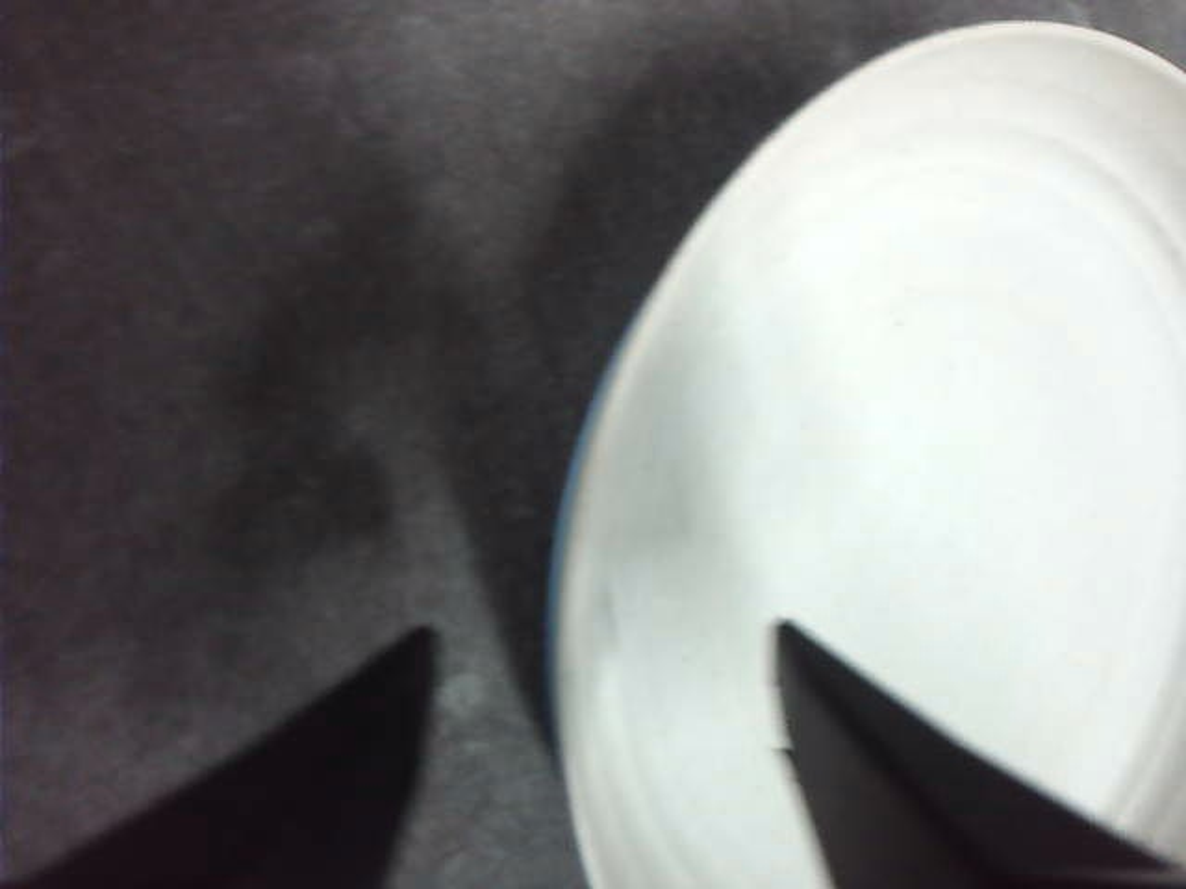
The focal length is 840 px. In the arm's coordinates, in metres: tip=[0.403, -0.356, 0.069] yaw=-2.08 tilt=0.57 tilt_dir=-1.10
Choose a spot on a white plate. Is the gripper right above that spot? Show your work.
White plate: pixel (892, 463)
Going straight down, the gripper lands at: (613, 647)
Gap right in the image ~ 0.054 m
Gap up in the image ~ 0.028 m
Image right, in the arm's axes = (cos(yaw), sin(yaw)) = (cos(-2.08), sin(-2.08)) = (-0.487, -0.873)
Image up, in the arm's axes = (-sin(yaw), cos(yaw)) = (0.873, -0.487)
Move = gap right * image right + gap up * image up = 0.054 * (-0.487, -0.873) + 0.028 * (0.873, -0.487) = (-0.002, -0.061) m
Target = tip + move = (0.403, -0.356) + (-0.002, -0.061) = (0.401, -0.417) m
Distance to move = sqrt((-0.002)**2 + (-0.061)**2) = 0.061 m
Lined up (within 0.02 m)? 0.061 >= 0.02, so no
